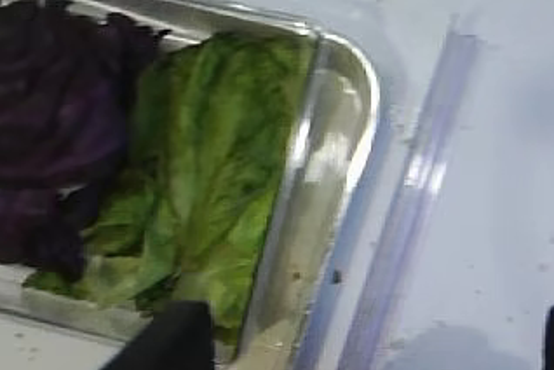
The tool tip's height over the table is 244mm.
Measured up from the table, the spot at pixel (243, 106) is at 33mm.
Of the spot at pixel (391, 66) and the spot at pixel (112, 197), the spot at pixel (391, 66) is lower.
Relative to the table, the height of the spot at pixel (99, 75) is 44mm.
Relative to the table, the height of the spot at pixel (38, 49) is 45mm.
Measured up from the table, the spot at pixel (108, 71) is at 42mm.
